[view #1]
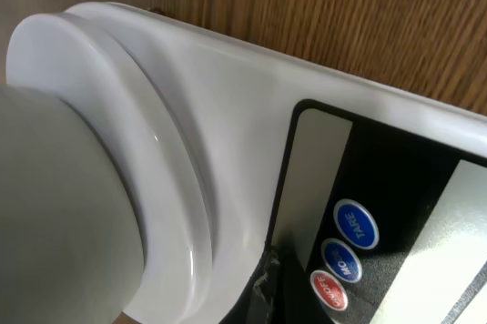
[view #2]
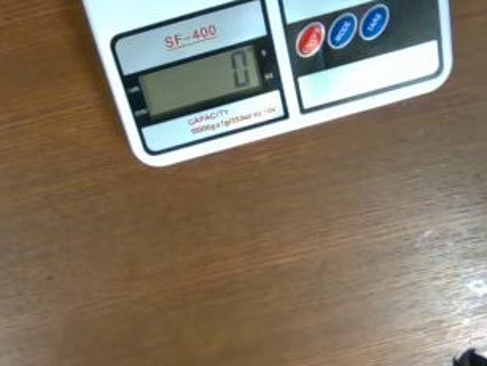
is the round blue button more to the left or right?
Right
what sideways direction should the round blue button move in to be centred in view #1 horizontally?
Left
